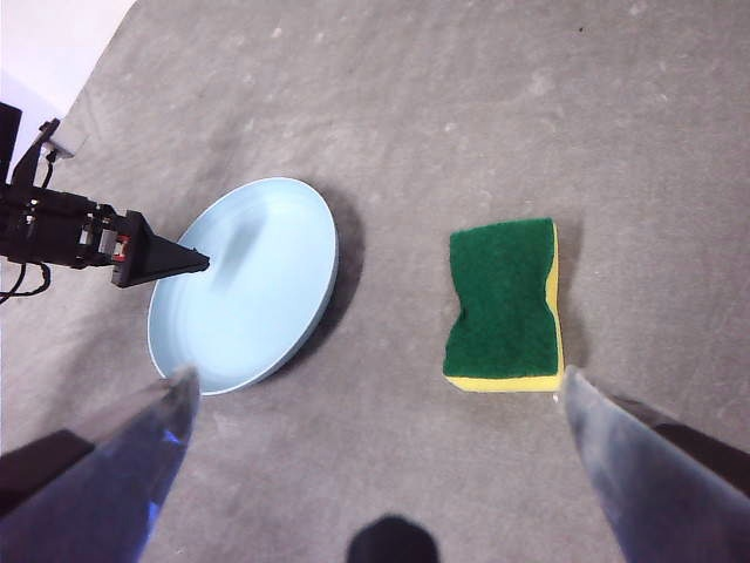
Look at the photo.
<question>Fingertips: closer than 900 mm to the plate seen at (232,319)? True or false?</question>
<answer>true</answer>
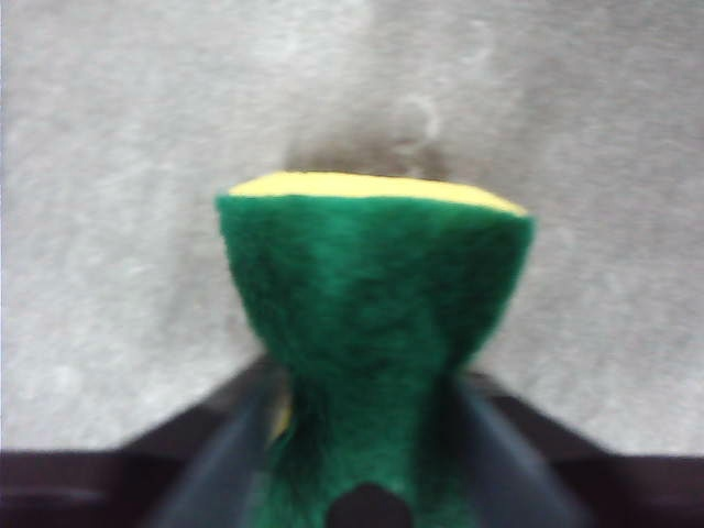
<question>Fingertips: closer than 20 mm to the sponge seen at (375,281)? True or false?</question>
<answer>false</answer>
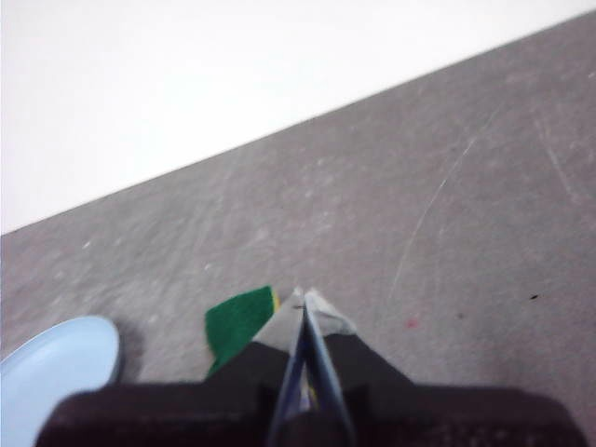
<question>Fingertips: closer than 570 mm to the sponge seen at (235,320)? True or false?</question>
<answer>true</answer>
